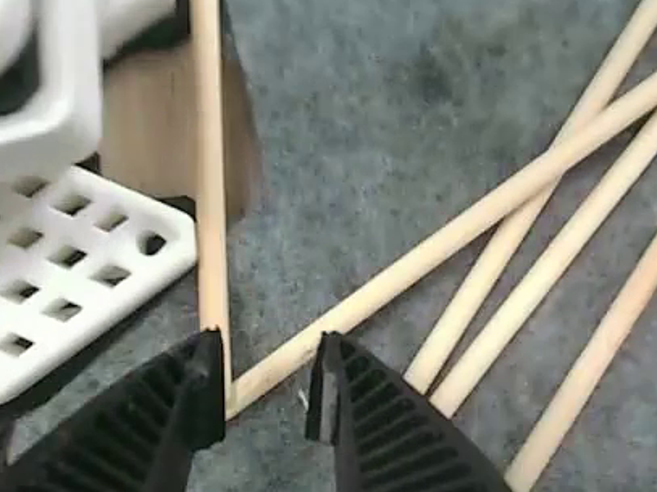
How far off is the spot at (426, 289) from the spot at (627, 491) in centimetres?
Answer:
around 6.5 cm
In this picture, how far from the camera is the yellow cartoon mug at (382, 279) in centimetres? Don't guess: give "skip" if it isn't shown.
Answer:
skip
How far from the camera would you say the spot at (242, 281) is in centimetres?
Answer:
around 17.2 cm
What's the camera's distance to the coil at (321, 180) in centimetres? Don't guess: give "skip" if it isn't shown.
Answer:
skip
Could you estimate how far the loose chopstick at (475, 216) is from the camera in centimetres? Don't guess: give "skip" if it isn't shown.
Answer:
around 17.5 cm
